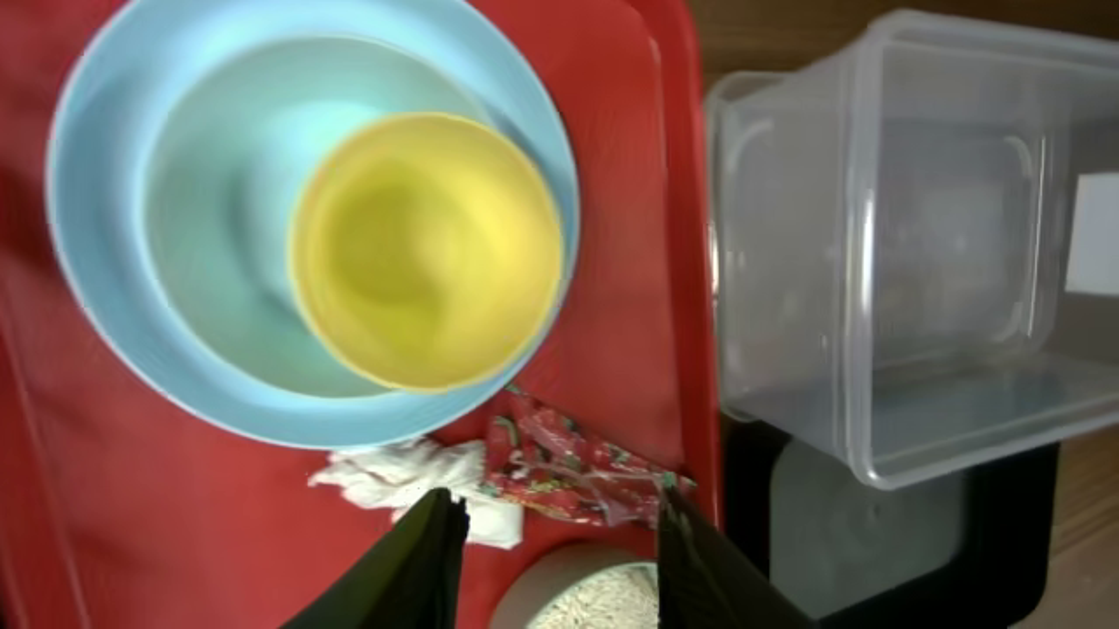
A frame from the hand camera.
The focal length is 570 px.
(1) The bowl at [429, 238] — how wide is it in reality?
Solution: 75 millimeters
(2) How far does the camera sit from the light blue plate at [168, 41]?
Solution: 188 millimeters
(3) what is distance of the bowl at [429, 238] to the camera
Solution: 236 millimeters
